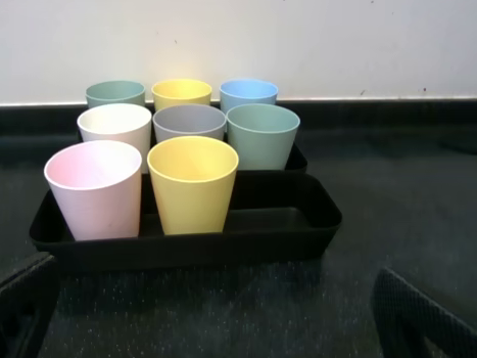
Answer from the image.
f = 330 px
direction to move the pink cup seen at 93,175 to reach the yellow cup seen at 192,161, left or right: right
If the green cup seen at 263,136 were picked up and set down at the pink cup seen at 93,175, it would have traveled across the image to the left.
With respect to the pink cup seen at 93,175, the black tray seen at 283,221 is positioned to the right in the frame.
